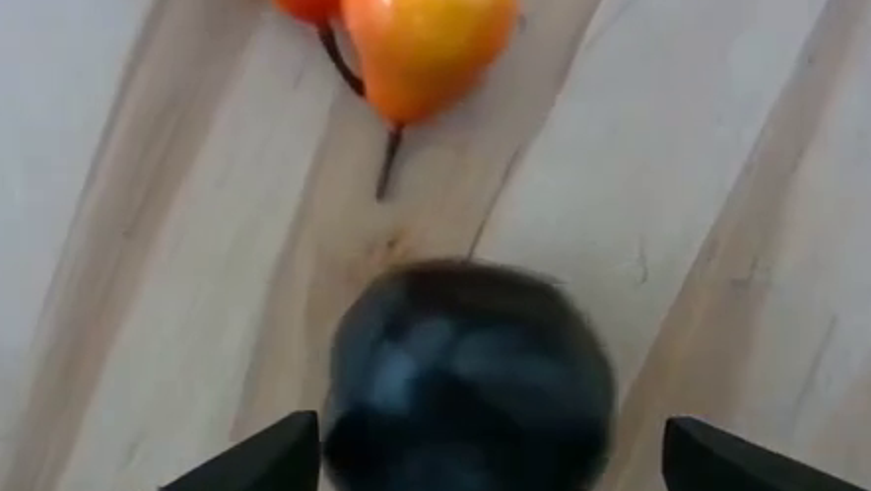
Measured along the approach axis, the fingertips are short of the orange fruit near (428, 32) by 0.6 inches.
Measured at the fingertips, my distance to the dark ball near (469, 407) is 0.8 inches.
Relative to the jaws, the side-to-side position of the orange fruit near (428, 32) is 0.4 inches to the left.
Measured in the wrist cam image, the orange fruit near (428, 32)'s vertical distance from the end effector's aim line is 2.6 inches up.
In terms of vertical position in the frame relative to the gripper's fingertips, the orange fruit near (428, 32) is further up.
